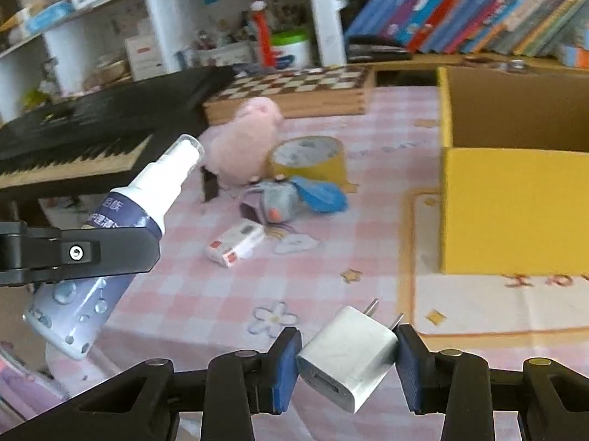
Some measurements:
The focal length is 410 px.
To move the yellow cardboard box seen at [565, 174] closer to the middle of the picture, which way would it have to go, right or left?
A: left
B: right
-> A
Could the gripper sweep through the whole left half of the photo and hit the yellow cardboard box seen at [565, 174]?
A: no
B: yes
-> A
